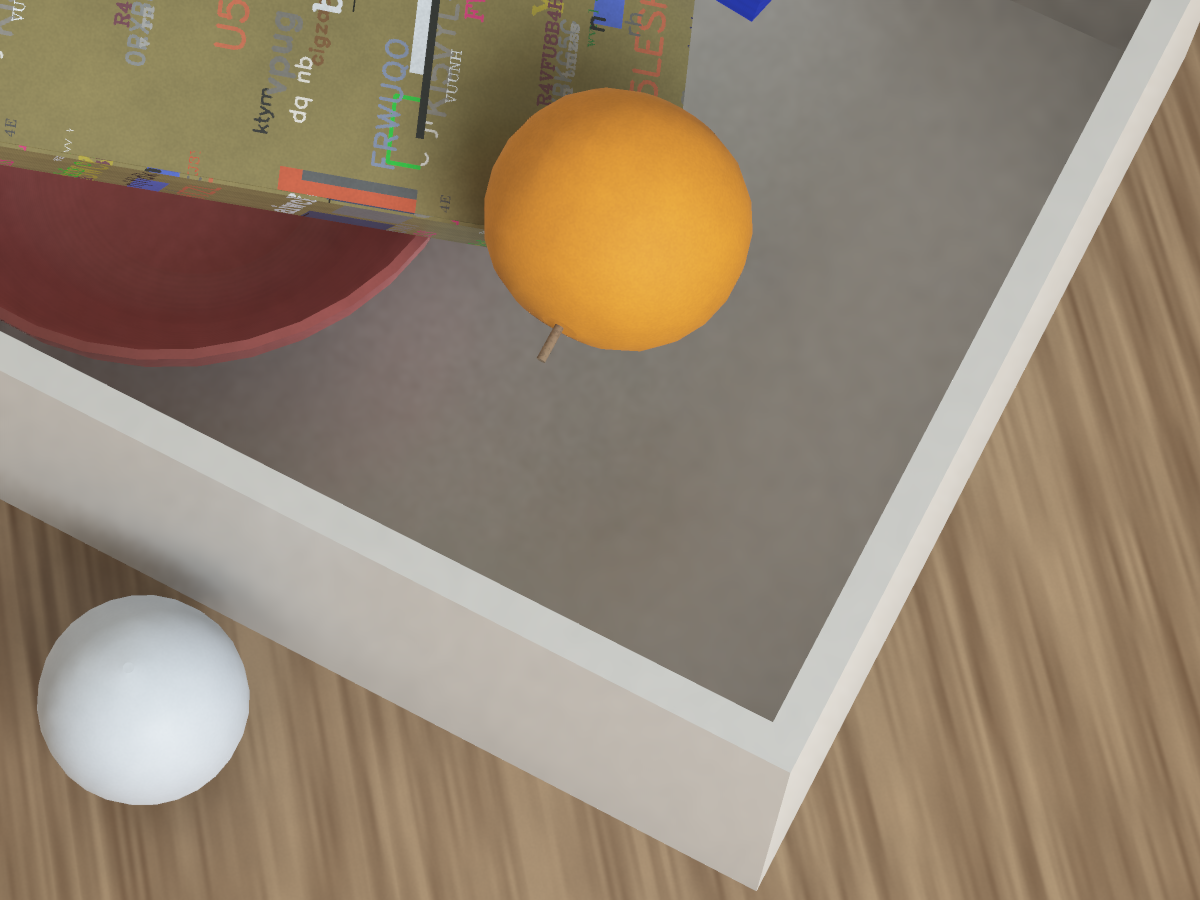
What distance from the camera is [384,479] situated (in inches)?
31.12

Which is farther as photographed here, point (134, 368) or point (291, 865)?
point (134, 368)

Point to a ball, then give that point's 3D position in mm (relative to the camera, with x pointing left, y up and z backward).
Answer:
(143, 700), at (119, -65, -710)

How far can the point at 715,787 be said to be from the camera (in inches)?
26.76

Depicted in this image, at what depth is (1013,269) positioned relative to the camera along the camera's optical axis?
68.9cm

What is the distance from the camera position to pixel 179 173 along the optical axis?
703mm

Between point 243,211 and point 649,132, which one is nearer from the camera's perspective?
point 649,132

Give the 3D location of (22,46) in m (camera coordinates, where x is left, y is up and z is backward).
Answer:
(0.146, 0.102, -0.689)

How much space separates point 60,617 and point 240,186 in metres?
0.148

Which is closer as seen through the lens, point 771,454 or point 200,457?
point 200,457

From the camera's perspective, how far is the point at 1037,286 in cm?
68.7

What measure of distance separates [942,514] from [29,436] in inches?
9.74

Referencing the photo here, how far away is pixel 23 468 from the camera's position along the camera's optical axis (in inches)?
29.38

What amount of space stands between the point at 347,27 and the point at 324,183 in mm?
42

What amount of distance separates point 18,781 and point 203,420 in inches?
4.63

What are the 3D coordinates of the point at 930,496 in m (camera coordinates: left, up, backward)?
(-0.081, -0.011, -0.665)

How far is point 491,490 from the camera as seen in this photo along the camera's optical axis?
0.790 metres

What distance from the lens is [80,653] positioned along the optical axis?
28.22 inches
